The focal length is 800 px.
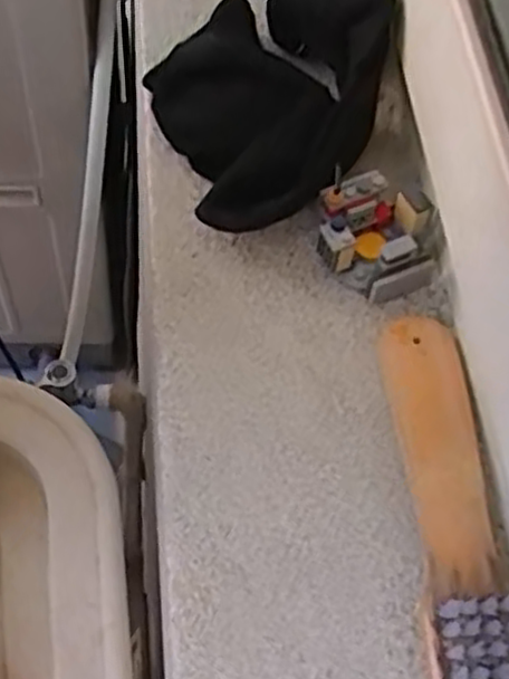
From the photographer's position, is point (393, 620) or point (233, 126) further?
point (233, 126)

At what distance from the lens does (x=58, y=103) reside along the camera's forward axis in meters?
0.819

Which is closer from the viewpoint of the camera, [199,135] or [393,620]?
[393,620]

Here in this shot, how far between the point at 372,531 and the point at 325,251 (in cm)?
14.1

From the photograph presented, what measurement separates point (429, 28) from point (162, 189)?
0.490 feet

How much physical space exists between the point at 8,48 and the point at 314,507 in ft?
1.950

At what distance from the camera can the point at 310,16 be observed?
464 mm

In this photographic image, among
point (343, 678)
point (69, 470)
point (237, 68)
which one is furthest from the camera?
point (69, 470)

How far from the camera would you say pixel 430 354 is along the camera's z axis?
0.385 meters

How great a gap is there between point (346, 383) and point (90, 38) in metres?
0.551

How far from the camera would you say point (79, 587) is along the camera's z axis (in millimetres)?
453

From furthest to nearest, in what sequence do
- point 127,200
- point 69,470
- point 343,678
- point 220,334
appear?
1. point 127,200
2. point 69,470
3. point 220,334
4. point 343,678

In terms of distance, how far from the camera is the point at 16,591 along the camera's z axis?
0.496 m

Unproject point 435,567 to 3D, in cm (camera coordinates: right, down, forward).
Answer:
(7.3, 9.2, 32.5)

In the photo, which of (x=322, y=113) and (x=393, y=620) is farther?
(x=322, y=113)

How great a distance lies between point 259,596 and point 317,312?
0.476ft

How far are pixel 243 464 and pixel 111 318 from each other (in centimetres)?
91.7

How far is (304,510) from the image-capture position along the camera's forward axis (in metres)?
0.353

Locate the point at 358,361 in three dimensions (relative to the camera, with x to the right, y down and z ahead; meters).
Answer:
(0.049, 0.011, 0.393)

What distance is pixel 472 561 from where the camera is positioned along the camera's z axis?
323 millimetres

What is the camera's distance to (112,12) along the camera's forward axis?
2.566 ft

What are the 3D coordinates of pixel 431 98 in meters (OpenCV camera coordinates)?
(0.079, -0.108, 0.390)

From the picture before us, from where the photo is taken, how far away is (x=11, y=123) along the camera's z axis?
846mm
